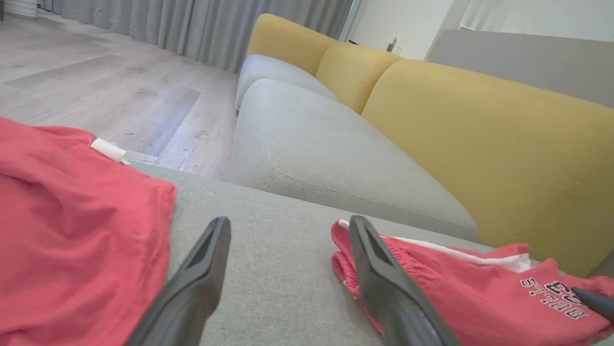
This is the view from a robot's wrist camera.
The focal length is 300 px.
Which lies at a shorter distance from the camera: the shorts seen at x=480, y=313 or pixel x=248, y=69?
the shorts seen at x=480, y=313

Assess if pixel x=80, y=198 is at a larger distance from the camera than pixel x=370, y=277. (Y/N)
Y

Checking: how far is pixel x=0, y=55 from my camera right now, in cm?
around 144.3cm

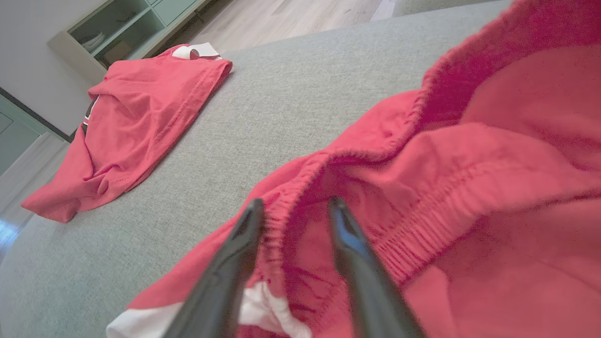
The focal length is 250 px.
Which lies at a shorter distance from the camera: pixel x=188, y=234 or pixel x=99, y=171?
pixel x=188, y=234

Assess if pixel x=165, y=189 is at a larger distance from the camera than pixel x=74, y=6. (Y/N)
N

Checking: how far is pixel x=72, y=244 from my camera right now, in cm?
around 22.9cm

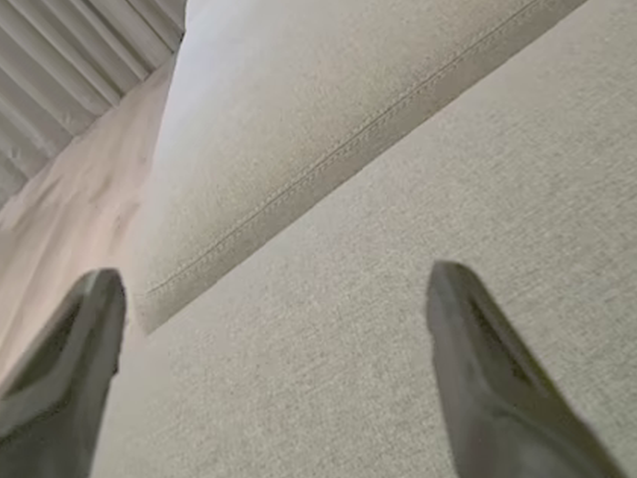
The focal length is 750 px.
Which lies at a shorter distance from the camera: pixel x=32, y=176 or pixel x=366, y=55?
pixel x=366, y=55

Assess if pixel x=156, y=419 is at a larger distance from the camera than pixel x=448, y=94. (Y/N)
N

Checking: how far is pixel x=348, y=471 from my camera right now, in cm?
around 25.7cm

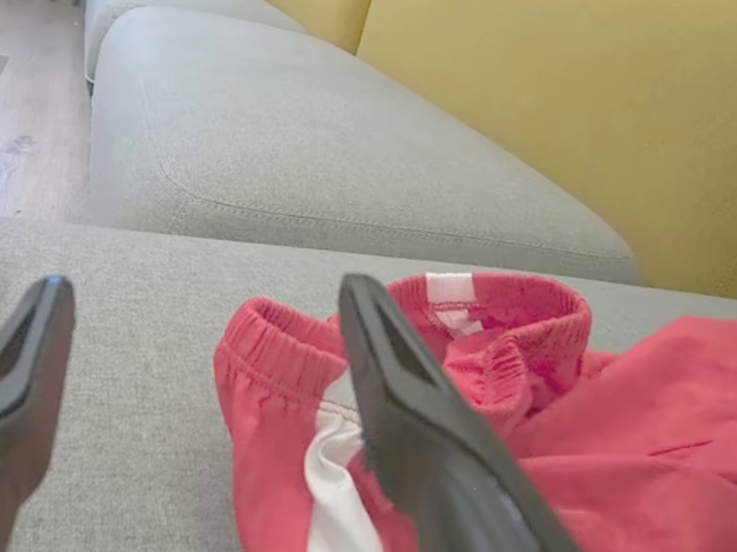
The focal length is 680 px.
Which lies at a shorter distance from the camera: pixel x=657, y=425 or pixel x=371, y=9?
pixel x=657, y=425

Assess if pixel x=287, y=369 is at a larger distance from the camera than pixel x=579, y=67. (Y/N)
N

Checking: how far is pixel x=566, y=139 from my camera right now, in cm?
around 100.0cm

